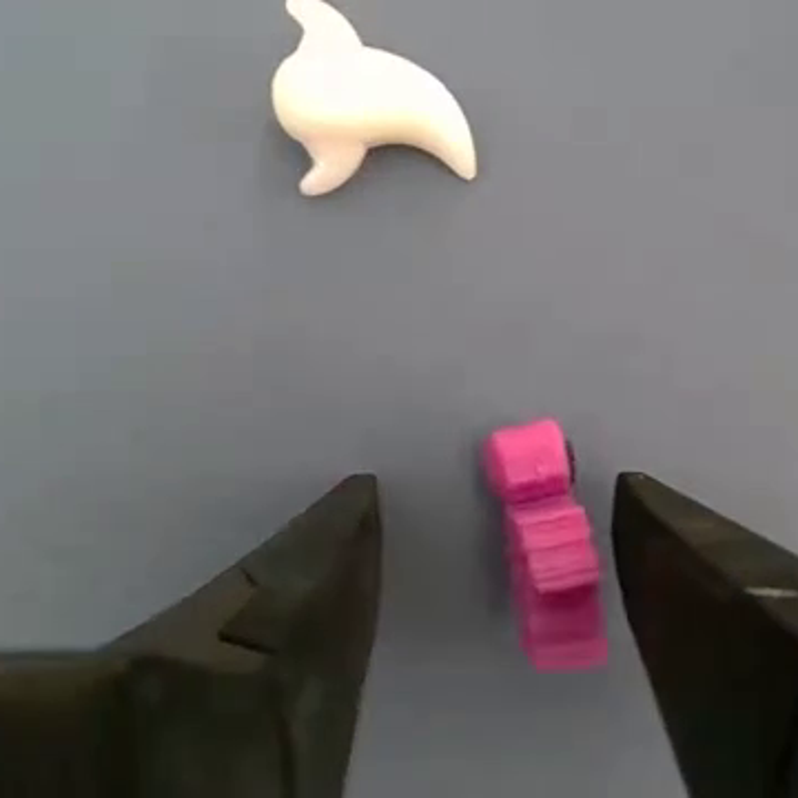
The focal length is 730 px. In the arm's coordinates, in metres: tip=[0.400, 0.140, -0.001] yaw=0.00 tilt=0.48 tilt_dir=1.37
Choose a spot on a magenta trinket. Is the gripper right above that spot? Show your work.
Magenta trinket: pixel (541, 544)
Where the gripper would land: (499, 522)
Gap right in the picture ~ 0.004 m
Gap up in the picture ~ -0.003 m
Picture right, in the arm's axes = (cos(yaw), sin(yaw)) = (cos(0.00), sin(0.00)) = (1.000, 0.000)
Picture up, in the arm's axes = (-sin(yaw), cos(yaw)) = (0.000, 1.000)
Move = gap right * picture right + gap up * picture up = 0.004 * (1.000, 0.000) + (-0.003) * (0.000, 1.000) = (0.004, -0.003) m
New position = tip + move = (0.400, 0.140) + (0.004, -0.003) = (0.404, 0.137) m
Length of the move = sqrt(0.004**2 + (-0.003)**2) = 0.005 m
Lined up (within 0.02 m)? 0.005 < 0.02, so yes
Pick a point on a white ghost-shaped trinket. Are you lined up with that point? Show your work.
White ghost-shaped trinket: pixel (369, 120)
Where the gripper would land: (499, 522)
Gap right in the picture ~ -0.020 m
Gap up in the picture ~ 0.057 m
Picture right, in the arm's axes = (cos(yaw), sin(yaw)) = (cos(0.00), sin(0.00)) = (1.000, 0.000)
Picture up, in the arm's axes = (-sin(yaw), cos(yaw)) = (0.000, 1.000)
Move = gap right * picture right + gap up * picture up = -0.020 * (1.000, 0.000) + 0.057 * (0.000, 1.000) = (-0.020, 0.057) m
New position = tip + move = (0.400, 0.140) + (-0.020, 0.057) = (0.380, 0.197) m
Length of the move = sqrt((-0.020)**2 + 0.057**2) = 0.060 m
Lined up (within 0.02 m)? 0.060 >= 0.02, so no
